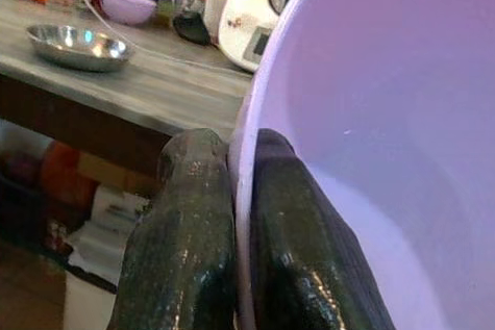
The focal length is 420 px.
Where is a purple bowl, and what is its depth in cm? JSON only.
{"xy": [126, 8], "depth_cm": 97.8}
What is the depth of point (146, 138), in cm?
50.8
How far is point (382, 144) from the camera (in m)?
0.127
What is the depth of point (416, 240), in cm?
12.8
